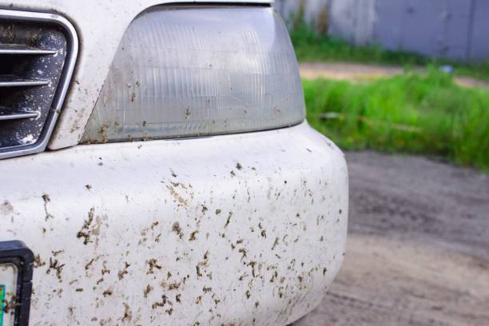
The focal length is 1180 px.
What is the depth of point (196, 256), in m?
1.839
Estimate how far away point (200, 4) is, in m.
1.998
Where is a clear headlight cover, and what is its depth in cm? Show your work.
Position in the image: (199, 75)
Endpoints: (100, 94), (295, 57)
Span in pixels = sqrt((295 - 100)^2 + (94 - 57)^2) = 198 px
Physical span ≈ 33.0 cm
Depth = focal length * physical span / span in pixels = 1180 * 33.0 / 198 = 196.7 cm
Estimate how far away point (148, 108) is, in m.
1.901
